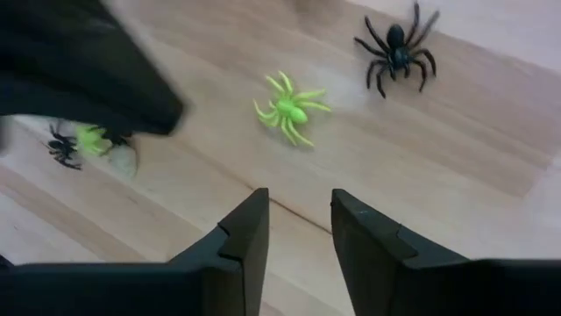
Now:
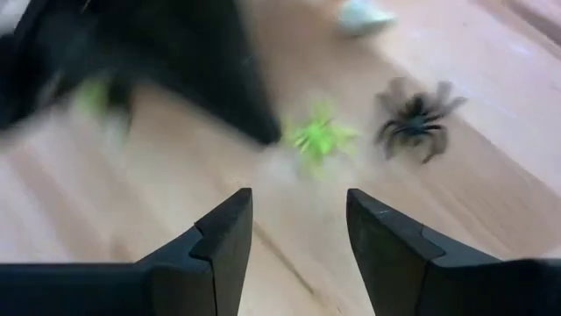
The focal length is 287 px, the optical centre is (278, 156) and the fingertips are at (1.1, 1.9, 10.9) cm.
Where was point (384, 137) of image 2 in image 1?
[372, 79]
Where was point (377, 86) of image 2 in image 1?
[350, 31]
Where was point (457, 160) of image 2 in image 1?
[453, 77]
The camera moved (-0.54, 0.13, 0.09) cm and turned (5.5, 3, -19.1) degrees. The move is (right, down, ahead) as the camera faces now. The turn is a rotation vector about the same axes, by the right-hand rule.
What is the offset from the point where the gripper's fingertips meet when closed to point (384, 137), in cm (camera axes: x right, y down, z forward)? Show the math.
In image 1: (372, 79)
Lens distortion: small
With the camera's turn undone = (372, 79) rotated by (-5.5, -3, 19.1) degrees = (369, 140)
Parallax in x = 369 − 384 = -15 px
Pixels from centre = 369 − 278 = 91 px
Depth = (focal length × move right − pixels from centre × move ahead) ÷ parallax = (287 × (-0.54) − 91 × 0.09) ÷ (-15) = (-154.98 − 8.19) ÷ (-15) = -163.17 ÷ (-15) = 10.9 cm
Right of the camera = (x − centre x) × depth ÷ focal length = (384 − 278) × 10.9 ÷ 287 = 4.0 cm
Down from the camera = (y − centre y) × depth ÷ focal length = (137 − 156) × 10.9 ÷ 287 = -0.7 cm
Offset = (right, down, depth) − fingertips = (4.0, -0.7, 10.9) − (1.1, 1.9, 10.9) = (2.9, -2.6, 0.0) cm
If I closed now, would that point be between the fingertips? no
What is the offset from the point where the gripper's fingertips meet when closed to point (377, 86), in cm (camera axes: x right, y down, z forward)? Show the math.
In image 1: (350, 31)
Lens distortion: small
With the camera's turn undone = (350, 31) rotated by (-5.5, -3, 19.1) degrees = (363, 90)
Parallax in x = 363 − 377 = -14 px
Pixels from centre = 363 − 278 = 85 px
Depth = (focal length × move right − pixels from centre × move ahead) ÷ parallax = (287 × (-0.54) − 85 × 0.09) ÷ (-14) = (-154.98 − 7.65) ÷ (-14) = -162.63 ÷ (-14) = 11.6 cm
Right of the camera = (x − centre x) × depth ÷ focal length = (377 − 278) × 11.6 ÷ 287 = 4.0 cm
Down from the camera = (y − centre y) × depth ÷ focal length = (86 − 156) × 11.6 ÷ 287 = -2.8 cm
Offset = (right, down, depth) − fingertips = (4.0, -2.8, 11.6) − (1.1, 1.9, 10.9) = (2.9, -4.7, 0.7) cm
If I closed now, would that point be between the fingertips? no
